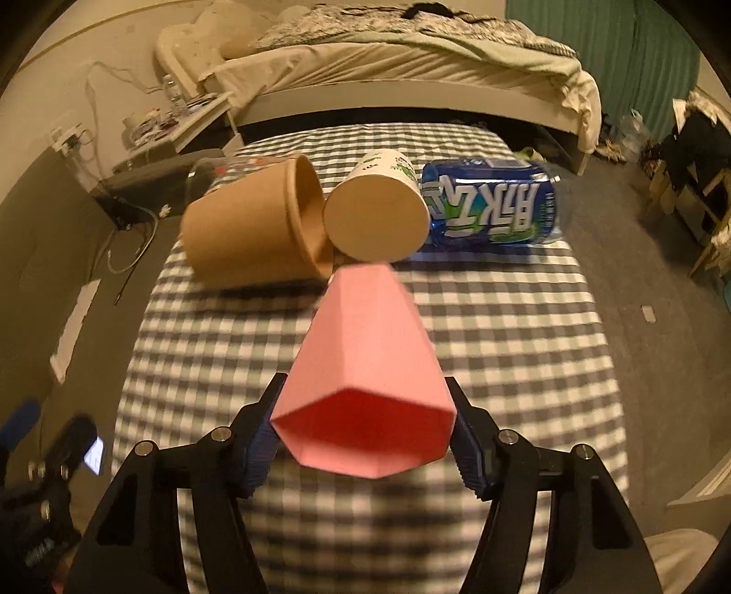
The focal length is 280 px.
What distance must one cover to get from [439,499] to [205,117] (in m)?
1.275

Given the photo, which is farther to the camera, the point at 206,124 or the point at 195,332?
the point at 206,124

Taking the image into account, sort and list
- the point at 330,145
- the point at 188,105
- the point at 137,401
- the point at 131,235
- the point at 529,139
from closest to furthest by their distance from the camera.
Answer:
the point at 137,401 < the point at 330,145 < the point at 131,235 < the point at 188,105 < the point at 529,139

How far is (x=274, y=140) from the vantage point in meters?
0.351

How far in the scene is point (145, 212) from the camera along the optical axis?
63.2 centimetres

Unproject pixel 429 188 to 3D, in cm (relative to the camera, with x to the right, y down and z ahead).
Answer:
(4.2, -7.7, 16.9)

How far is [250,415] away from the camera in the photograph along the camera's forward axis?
0.269ft

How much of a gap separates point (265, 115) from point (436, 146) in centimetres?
118.6

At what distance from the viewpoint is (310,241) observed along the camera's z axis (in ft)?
0.671

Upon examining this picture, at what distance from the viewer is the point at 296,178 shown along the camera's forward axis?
16.8 cm

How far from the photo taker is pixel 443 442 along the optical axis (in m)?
0.088

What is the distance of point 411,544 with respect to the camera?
0.112 meters

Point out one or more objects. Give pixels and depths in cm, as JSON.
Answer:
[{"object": "blue packet", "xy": [494, 206], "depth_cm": 16.3}, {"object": "white paper cup", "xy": [377, 210], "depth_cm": 17.3}, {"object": "pink cup", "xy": [366, 366], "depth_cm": 8.5}, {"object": "brown paper tub", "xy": [256, 224], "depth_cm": 14.5}]

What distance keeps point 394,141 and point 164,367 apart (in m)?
0.346

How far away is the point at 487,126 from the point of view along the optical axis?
1185 millimetres

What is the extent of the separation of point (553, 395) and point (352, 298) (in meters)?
0.144

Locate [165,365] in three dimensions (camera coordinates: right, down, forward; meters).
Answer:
(-0.158, 0.046, 0.178)

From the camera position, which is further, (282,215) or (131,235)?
(131,235)
